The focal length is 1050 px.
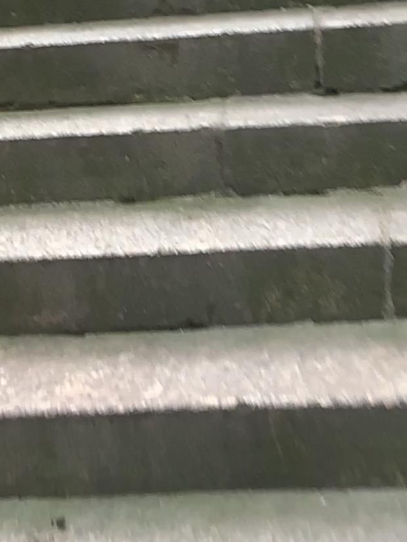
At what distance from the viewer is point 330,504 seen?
172cm

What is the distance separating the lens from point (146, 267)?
202 centimetres

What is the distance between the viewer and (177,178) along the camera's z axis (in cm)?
225

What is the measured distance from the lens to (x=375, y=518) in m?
1.69

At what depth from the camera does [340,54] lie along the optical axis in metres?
2.45

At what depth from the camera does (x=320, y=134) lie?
223cm

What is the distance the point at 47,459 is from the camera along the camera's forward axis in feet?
6.02

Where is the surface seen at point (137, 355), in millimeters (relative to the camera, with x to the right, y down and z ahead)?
(-118, 149, 1933)

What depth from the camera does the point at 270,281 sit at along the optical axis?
1998 millimetres

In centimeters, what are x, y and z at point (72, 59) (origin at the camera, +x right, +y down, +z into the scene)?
(-32, -52, 256)

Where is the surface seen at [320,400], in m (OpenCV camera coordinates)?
(0.19, 0.21, 1.75)

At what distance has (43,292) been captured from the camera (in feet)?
6.67
